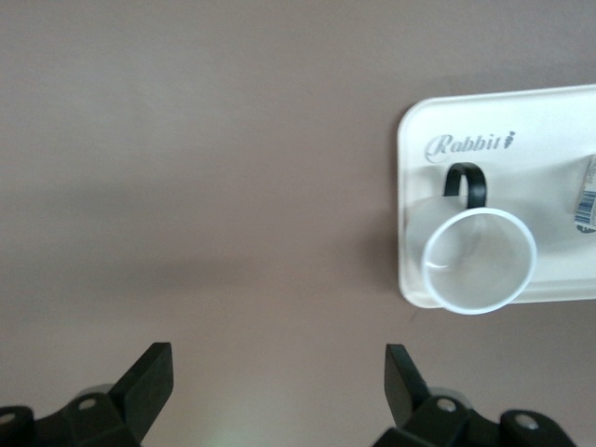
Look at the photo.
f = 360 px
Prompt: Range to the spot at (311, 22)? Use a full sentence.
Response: In camera coordinates, the spot at (311, 22) has a depth of 33.4 centimetres.

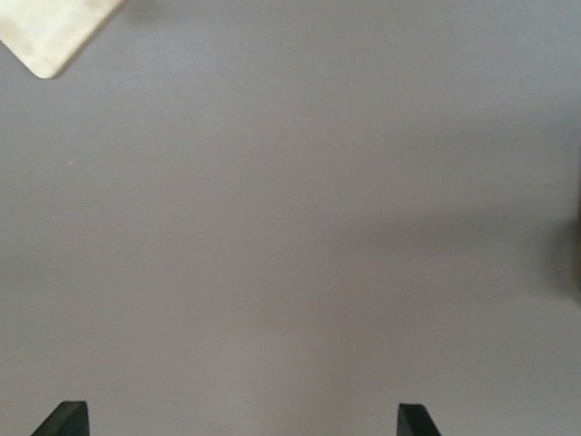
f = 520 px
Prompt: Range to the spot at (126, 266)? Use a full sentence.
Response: In camera coordinates, the spot at (126, 266) has a depth of 60.8 centimetres.

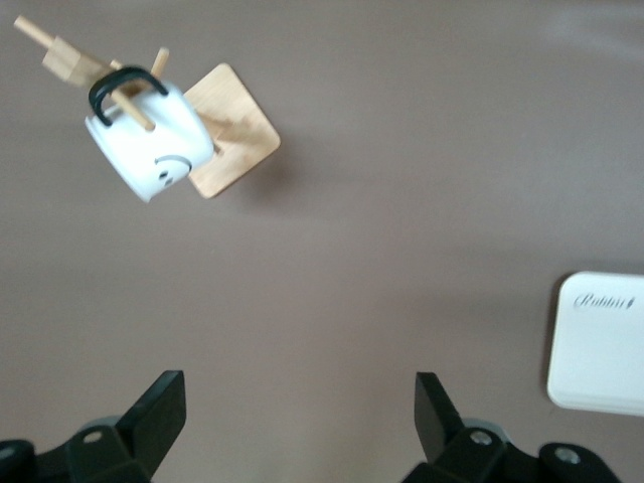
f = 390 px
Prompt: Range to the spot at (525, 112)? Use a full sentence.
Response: In camera coordinates, the spot at (525, 112) has a depth of 59.4 centimetres.

